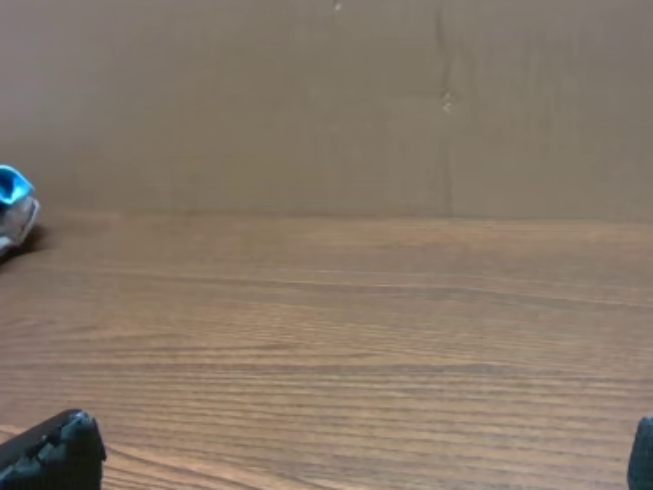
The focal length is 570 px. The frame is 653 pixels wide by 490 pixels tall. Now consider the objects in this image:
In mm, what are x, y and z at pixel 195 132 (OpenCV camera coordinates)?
(-154, -134, 686)

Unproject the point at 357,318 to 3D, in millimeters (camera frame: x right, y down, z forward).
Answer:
(26, 61, 474)

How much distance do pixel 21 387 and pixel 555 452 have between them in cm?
38.7

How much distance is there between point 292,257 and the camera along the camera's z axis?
597 millimetres

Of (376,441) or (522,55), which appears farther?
(522,55)

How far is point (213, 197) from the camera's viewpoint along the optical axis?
72.7 cm

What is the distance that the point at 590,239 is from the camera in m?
0.543

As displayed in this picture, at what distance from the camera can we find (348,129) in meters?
0.622

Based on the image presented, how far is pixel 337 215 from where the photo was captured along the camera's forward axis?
0.680 m

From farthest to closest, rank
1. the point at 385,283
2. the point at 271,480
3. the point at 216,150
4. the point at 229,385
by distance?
the point at 216,150 → the point at 385,283 → the point at 229,385 → the point at 271,480

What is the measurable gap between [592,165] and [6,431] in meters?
0.550

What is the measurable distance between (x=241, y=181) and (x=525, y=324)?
394mm

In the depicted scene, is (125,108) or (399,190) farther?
(125,108)

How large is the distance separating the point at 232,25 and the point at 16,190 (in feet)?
0.990

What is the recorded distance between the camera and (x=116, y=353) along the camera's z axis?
47.7 cm

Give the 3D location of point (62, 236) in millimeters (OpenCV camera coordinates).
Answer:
(-329, -12, 734)

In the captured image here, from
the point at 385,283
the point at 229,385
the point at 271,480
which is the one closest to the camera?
the point at 271,480

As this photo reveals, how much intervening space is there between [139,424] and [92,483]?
0.322 metres

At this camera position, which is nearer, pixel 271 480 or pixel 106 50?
pixel 271 480

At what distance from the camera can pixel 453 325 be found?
0.447m

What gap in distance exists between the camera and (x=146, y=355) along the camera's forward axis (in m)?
0.468

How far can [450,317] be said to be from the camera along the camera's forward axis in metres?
0.458

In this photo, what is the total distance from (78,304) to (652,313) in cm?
50.8
